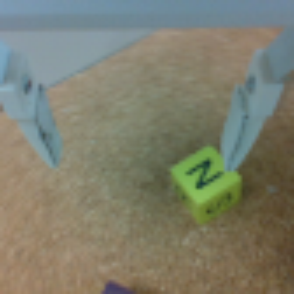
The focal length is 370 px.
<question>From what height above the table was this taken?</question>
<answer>Approx. 250 mm.</answer>
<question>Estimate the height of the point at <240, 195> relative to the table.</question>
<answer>Approx. 0 mm.</answer>
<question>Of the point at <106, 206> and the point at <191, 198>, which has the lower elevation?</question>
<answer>The point at <106, 206>.</answer>
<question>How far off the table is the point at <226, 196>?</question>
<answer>Approx. 21 mm.</answer>
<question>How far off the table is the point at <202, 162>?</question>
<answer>Approx. 35 mm.</answer>
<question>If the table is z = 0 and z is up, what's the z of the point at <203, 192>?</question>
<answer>Approx. 35 mm.</answer>
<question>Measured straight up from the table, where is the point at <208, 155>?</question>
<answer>Approx. 35 mm.</answer>
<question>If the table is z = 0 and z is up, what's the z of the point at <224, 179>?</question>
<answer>Approx. 35 mm.</answer>
